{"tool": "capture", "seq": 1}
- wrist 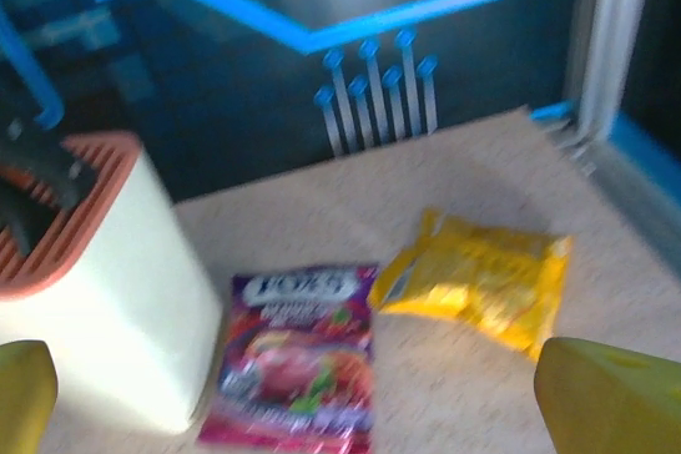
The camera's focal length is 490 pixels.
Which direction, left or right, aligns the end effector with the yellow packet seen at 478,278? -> Right
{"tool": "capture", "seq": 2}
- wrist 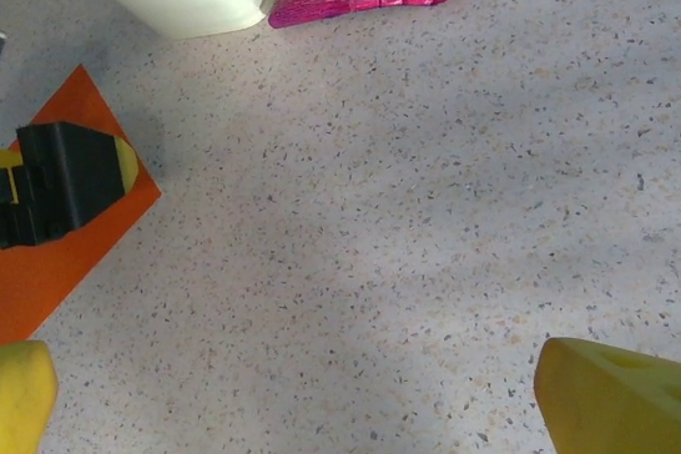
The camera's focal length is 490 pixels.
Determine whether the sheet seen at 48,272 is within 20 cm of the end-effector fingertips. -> No
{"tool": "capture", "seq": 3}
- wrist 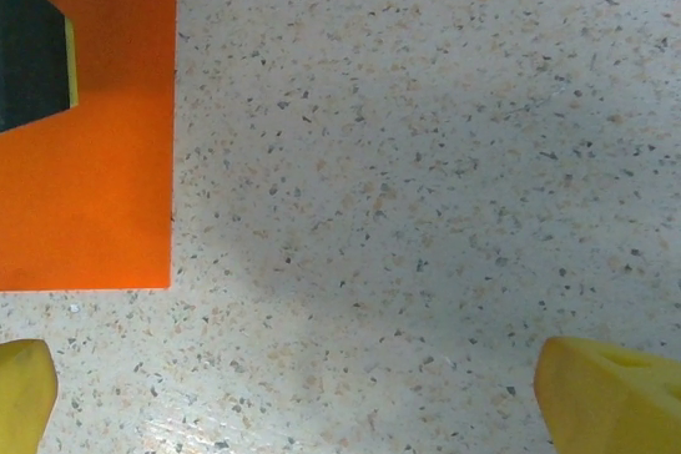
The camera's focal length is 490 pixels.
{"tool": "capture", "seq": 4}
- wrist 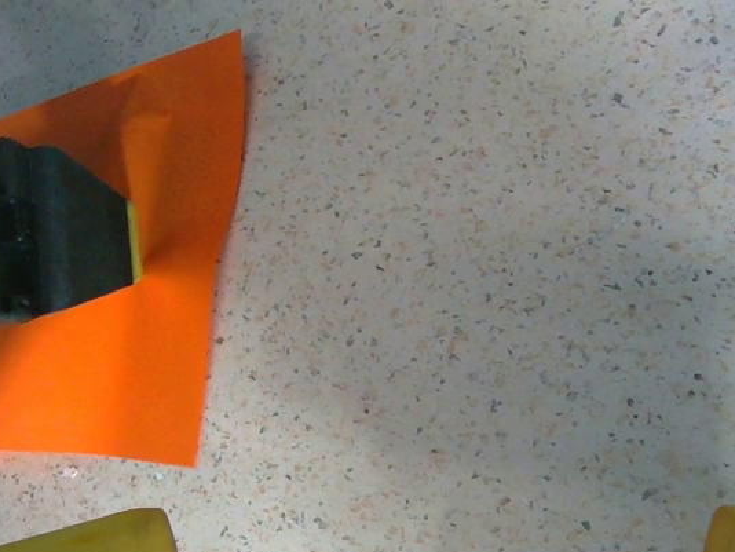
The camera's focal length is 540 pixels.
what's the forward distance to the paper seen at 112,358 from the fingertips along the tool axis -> 14.8 cm
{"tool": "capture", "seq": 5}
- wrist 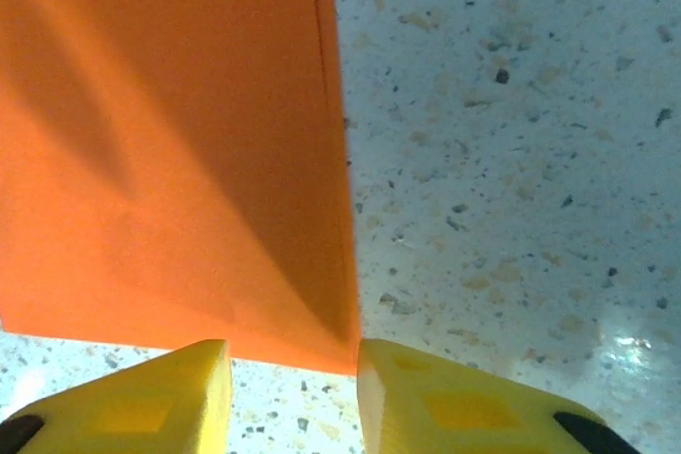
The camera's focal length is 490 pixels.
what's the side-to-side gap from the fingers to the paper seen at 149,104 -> 2.9 cm left
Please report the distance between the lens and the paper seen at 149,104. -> 9.6 cm
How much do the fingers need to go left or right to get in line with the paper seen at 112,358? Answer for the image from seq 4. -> 14.9 cm left
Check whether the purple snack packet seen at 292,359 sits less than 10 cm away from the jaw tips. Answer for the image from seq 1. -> No
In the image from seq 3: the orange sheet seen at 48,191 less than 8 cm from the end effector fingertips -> No
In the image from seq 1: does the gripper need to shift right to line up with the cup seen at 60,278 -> No
